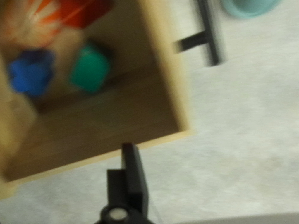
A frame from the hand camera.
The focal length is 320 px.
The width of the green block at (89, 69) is 35 mm.
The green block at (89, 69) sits 325 mm from the camera.
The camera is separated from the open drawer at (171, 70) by 202 mm.
